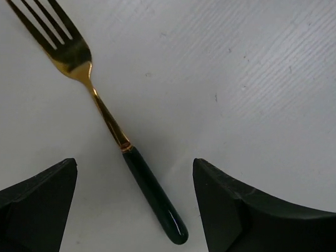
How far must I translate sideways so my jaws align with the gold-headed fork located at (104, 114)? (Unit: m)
Left: 0.018 m.

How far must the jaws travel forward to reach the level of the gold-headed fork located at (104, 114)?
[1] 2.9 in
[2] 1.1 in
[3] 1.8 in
2

